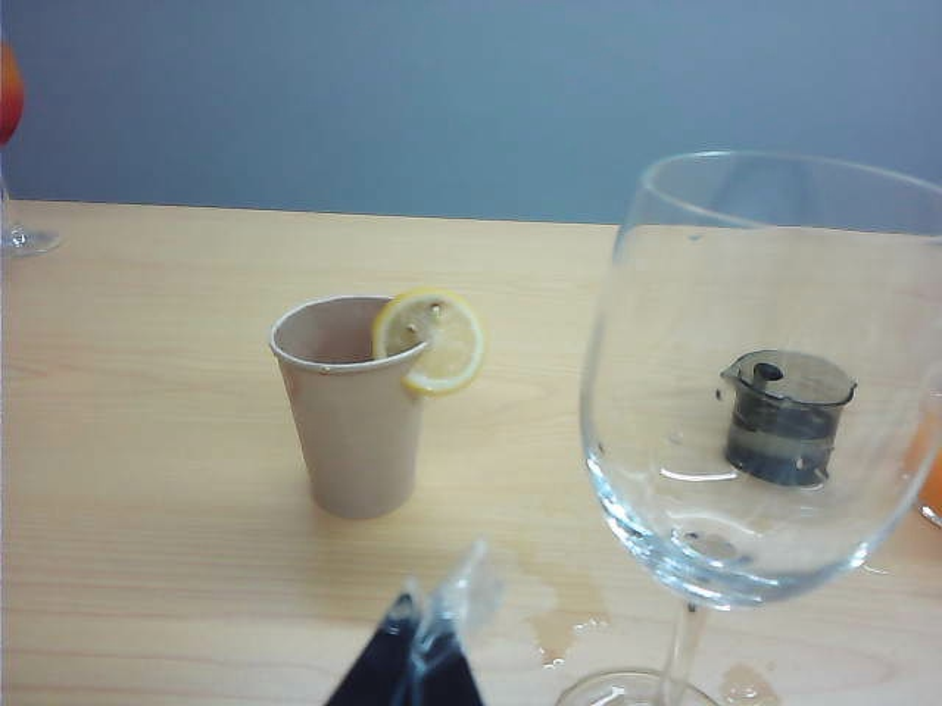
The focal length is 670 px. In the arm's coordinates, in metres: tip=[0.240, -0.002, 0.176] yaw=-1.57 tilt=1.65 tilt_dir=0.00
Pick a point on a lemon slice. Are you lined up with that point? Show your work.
Lemon slice: at (430, 339)
Spot straight below the gripper: below the image
Error right in the image ≈ -0.017 m
Error up in the image ≈ 0.202 m
Image right, in the arm's axes = (cos(yaw), sin(yaw)) = (cos(-1.57), sin(-1.57)) = (0.001, -1.000)
Image up, in the arm's axes = (-sin(yaw), cos(yaw)) = (1.000, 0.001)
Move = error right · image right + error up · image up = -0.017 · (0.001, -1.000) + 0.202 · (1.000, 0.001) = (0.202, 0.017) m
Goal = tip + move = (0.240, -0.002) + (0.202, 0.017) = (0.442, 0.015) m
Length of the move = √(0.202² + 0.017²) = 0.203 m
Lined up (within 0.02 m)? 0.203 ≥ 0.02, so no
